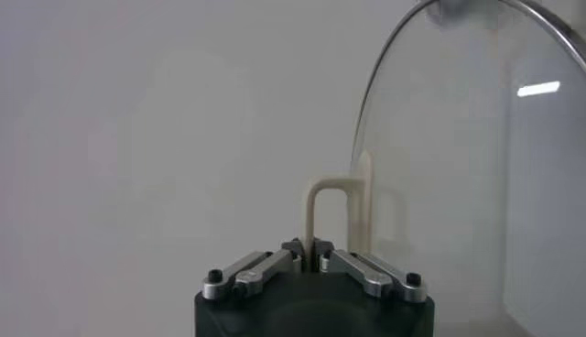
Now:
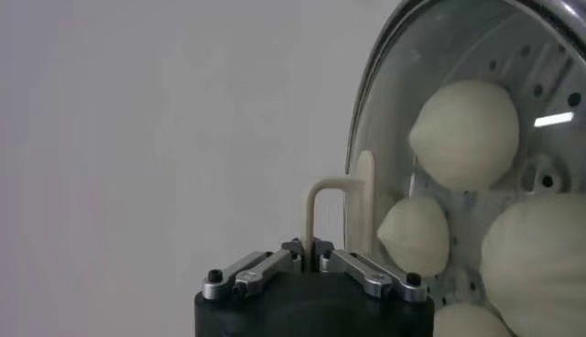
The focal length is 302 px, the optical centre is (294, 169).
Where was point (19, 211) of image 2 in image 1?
[123, 29]
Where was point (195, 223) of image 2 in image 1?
[268, 32]
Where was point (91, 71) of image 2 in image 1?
out of view
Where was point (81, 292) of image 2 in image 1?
[175, 98]
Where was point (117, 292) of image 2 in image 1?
[204, 98]
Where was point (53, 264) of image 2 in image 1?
[152, 74]
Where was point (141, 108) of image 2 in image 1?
out of view
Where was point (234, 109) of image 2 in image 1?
out of view
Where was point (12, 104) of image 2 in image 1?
out of view
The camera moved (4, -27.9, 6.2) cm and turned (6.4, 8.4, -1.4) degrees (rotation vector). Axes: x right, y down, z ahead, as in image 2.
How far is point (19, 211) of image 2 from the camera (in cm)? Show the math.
Match in image 1: (123, 29)
Lens distortion: small
Corrected for the turn = (123, 29) rotated by (-6.4, -8.4, 1.4) degrees = (72, 52)
Disparity in y = 52 - 211 = -159 px
Pixels from centre = 52 - 169 = -117 px
Depth = (focal length * move down - pixels from centre * move ahead) / disparity = (302 * (-27.9) - (-117) * 6.2) / (-159) = (-8425.8 - (-725.4)) / (-159) = -7700.4 / (-159) = 48.4 cm
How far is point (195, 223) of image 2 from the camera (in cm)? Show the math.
Match in image 1: (268, 32)
Lens distortion: small
Corrected for the turn = (268, 32) rotated by (-6.4, -8.4, 1.4) degrees = (228, 67)
Disparity in y = 67 - 223 = -156 px
Pixels from centre = 67 - 169 = -102 px
Depth = (focal length * move down - pixels from centre * move ahead) / disparity = (302 * (-27.9) - (-102) * 6.2) / (-156) = (-8425.8 - (-632.4)) / (-156) = -7793.4 / (-156) = 50.0 cm
